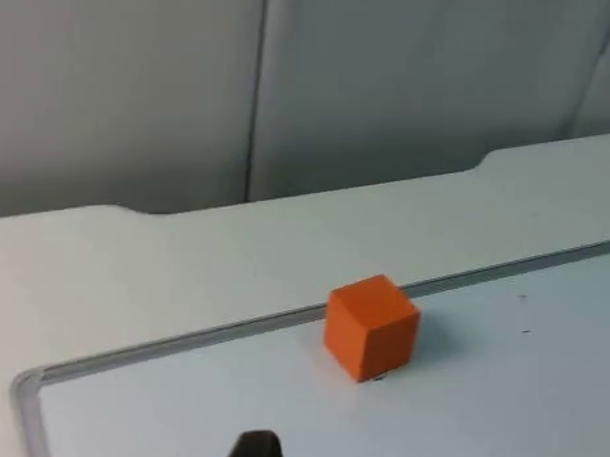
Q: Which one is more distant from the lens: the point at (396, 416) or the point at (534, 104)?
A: The point at (534, 104).
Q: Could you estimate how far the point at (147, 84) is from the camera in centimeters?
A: 72 centimetres.
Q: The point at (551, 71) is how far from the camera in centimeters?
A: 89 centimetres.
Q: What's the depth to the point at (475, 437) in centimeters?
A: 55 centimetres.
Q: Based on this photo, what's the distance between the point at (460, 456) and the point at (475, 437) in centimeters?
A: 2 centimetres.
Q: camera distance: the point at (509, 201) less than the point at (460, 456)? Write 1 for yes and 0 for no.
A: 0
